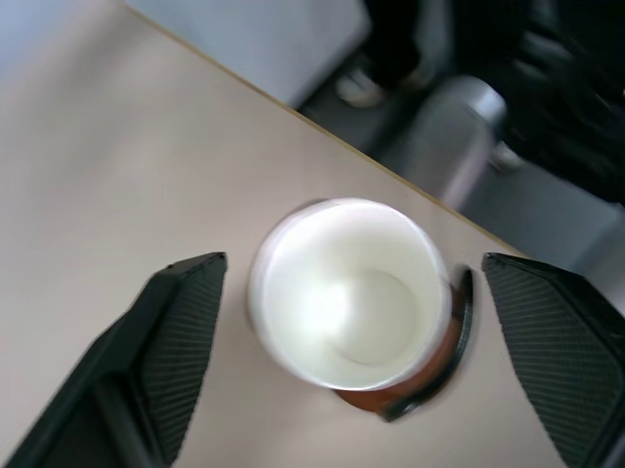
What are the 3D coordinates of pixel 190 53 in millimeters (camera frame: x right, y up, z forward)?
(-124, 187, 389)

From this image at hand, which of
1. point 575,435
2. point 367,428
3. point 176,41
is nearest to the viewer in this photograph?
point 575,435

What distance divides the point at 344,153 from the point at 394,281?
0.129 meters

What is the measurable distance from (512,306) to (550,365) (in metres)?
0.018

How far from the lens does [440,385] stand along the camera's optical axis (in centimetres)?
22.1

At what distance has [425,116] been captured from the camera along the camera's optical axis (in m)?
0.460

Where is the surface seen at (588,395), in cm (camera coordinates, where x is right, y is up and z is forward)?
(4.8, -2.8, 6.5)

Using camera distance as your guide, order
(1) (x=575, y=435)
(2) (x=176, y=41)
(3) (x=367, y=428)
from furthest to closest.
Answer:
1. (2) (x=176, y=41)
2. (3) (x=367, y=428)
3. (1) (x=575, y=435)

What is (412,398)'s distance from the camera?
0.231 m

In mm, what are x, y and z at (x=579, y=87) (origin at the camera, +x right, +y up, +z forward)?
(225, 125, 318)

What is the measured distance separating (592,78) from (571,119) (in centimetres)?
4.2

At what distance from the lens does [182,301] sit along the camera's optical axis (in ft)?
0.242

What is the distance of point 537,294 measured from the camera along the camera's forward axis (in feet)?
0.263

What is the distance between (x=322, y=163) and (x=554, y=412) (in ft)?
0.846

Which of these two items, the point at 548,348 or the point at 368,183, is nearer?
the point at 548,348

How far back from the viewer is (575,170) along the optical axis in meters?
0.383

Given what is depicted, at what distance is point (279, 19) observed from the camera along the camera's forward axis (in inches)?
34.29

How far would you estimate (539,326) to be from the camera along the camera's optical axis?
0.261 feet

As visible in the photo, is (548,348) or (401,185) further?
(401,185)

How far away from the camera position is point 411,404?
0.759ft

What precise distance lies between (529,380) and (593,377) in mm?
20

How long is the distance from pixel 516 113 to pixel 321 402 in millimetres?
331
